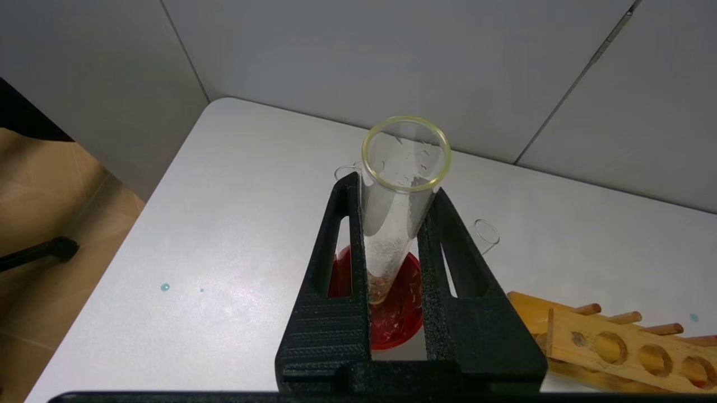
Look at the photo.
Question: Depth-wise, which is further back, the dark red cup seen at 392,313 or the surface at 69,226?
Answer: surface at 69,226

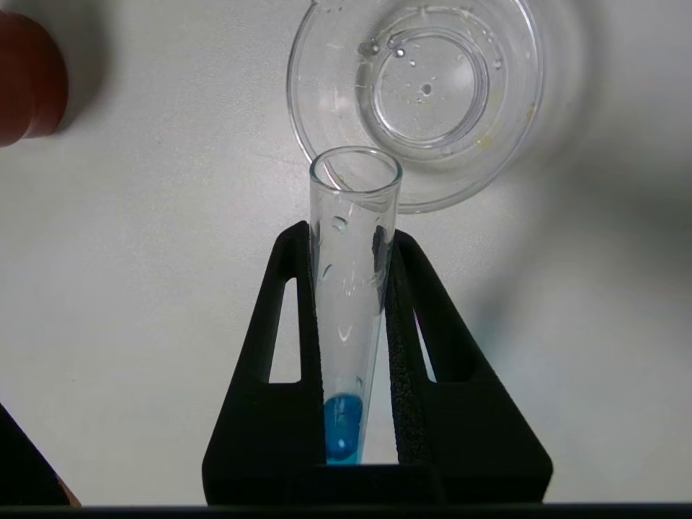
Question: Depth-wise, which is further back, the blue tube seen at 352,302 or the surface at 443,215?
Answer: surface at 443,215

